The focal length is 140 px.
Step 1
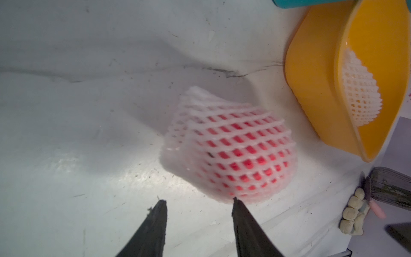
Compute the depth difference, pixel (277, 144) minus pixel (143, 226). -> 39 millimeters
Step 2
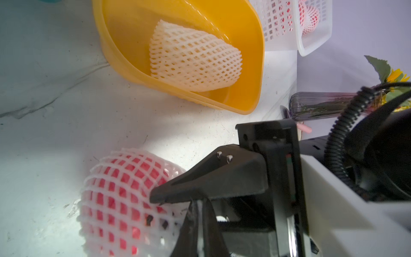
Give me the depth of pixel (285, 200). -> 93 millimeters
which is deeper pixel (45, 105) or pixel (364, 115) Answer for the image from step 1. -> pixel (364, 115)
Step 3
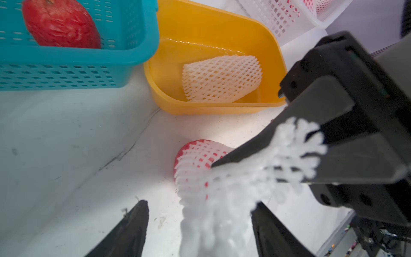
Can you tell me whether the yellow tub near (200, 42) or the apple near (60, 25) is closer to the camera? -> the apple
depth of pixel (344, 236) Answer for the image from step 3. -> 295 millimeters
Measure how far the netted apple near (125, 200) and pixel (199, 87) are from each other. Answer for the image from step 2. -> 155 millimeters
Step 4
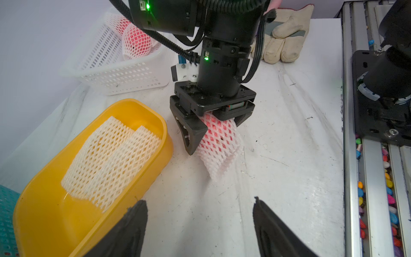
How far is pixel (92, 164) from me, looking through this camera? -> 252 millimeters
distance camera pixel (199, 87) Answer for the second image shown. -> 207 millimeters
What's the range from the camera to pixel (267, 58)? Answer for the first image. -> 177 millimeters
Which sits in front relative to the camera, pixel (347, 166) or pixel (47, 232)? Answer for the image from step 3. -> pixel (347, 166)
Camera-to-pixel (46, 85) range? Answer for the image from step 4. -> 434 millimeters
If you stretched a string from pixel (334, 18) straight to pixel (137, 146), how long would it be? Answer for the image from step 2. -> 763 millimeters
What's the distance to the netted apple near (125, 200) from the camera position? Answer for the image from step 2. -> 97 millimeters
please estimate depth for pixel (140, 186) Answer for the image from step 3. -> 193 millimeters
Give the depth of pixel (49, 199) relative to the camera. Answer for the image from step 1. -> 109 millimeters
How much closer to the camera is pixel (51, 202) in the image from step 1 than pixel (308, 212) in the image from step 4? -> 86 millimeters
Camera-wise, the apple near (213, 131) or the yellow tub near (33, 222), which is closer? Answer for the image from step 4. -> the apple
